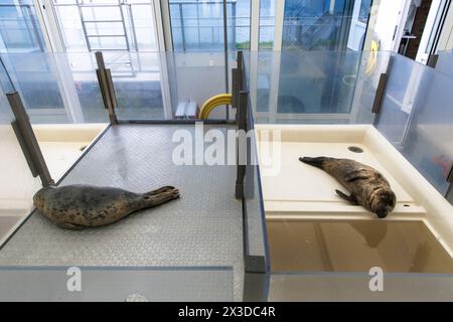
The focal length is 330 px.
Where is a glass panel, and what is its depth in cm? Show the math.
Position in the image: (166, 84)
Opposite edges: (114, 85), (224, 84)
Apparent span = sqrt((224 - 114)**2 + (85 - 84)**2) = 110 px
True span ~ 113.2 cm
Depth = focal length * true span / apparent span = 330 * 113.2 / 110 = 339.6 cm
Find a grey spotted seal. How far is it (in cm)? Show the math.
Position in the image: (96, 203)
Opposite edges: (36, 207), (178, 196)
Apparent span = sqrt((178 - 36)**2 + (207 - 196)**2) = 142 px
True span ~ 80.2 cm
Depth = focal length * true span / apparent span = 330 * 80.2 / 142 = 186.4 cm
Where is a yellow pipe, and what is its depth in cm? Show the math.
Position in the image: (214, 104)
Opposite edges: (199, 114), (230, 94)
Apparent span = sqrt((230 - 199)**2 + (114 - 94)**2) = 37 px
True span ~ 34.8 cm
Depth = focal length * true span / apparent span = 330 * 34.8 / 37 = 310.4 cm
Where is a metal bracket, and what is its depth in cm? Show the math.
Position in the image: (240, 153)
Opposite edges: (239, 198), (243, 91)
Apparent span = sqrt((243 - 239)**2 + (198 - 91)**2) = 107 px
True span ~ 58.5 cm
Depth = focal length * true span / apparent span = 330 * 58.5 / 107 = 180.4 cm
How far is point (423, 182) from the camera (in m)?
2.438
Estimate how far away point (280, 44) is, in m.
4.234
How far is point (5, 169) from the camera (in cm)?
185.8
